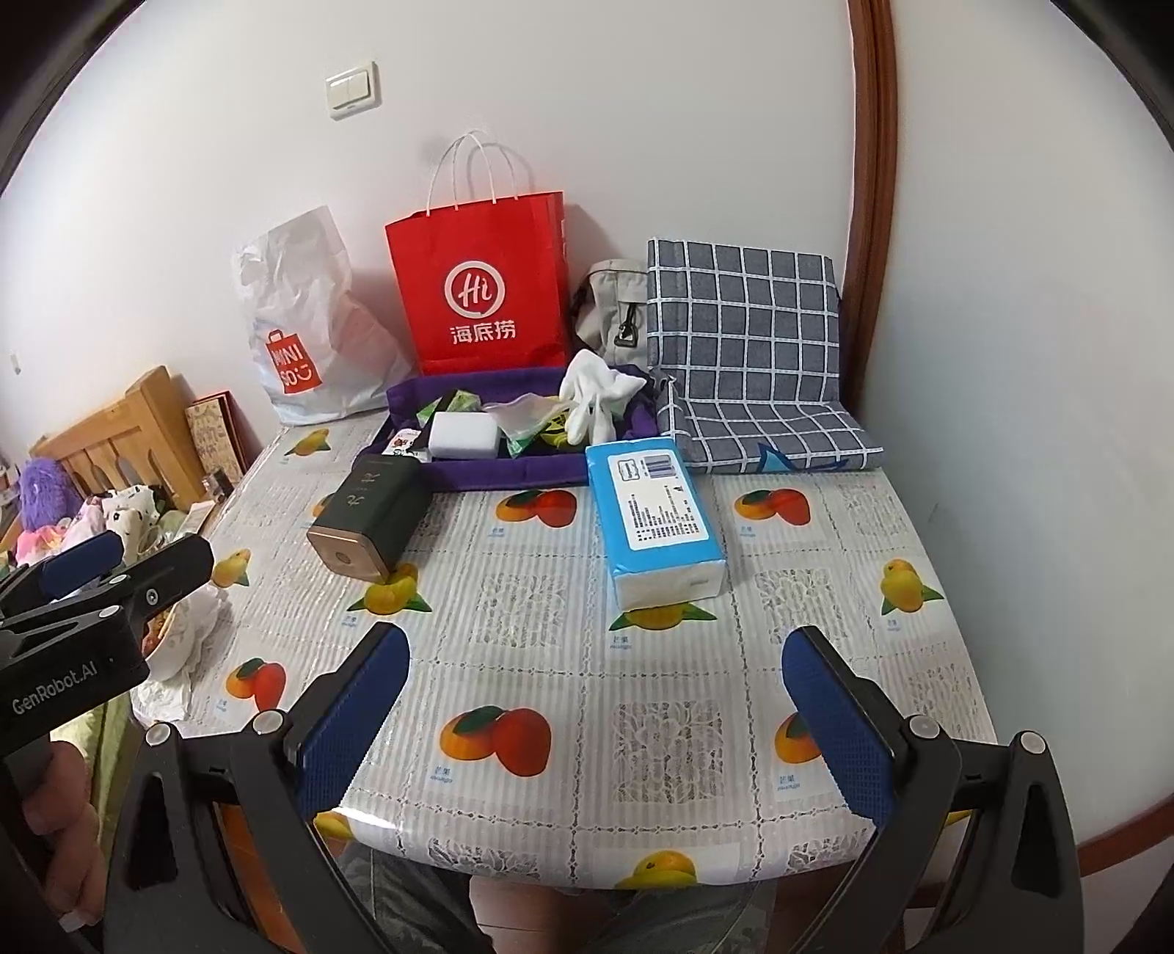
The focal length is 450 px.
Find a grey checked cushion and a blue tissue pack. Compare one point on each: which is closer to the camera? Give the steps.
Grey checked cushion: pixel (743, 326), depth ≈ 53.0 cm
Blue tissue pack: pixel (662, 548), depth ≈ 34.4 cm
Compare the depths: 34.4 < 53.0
Answer: blue tissue pack
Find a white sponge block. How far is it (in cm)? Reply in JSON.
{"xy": [462, 435], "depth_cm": 50.0}
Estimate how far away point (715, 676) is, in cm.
32.0
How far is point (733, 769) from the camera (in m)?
0.27
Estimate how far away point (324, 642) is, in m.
0.35
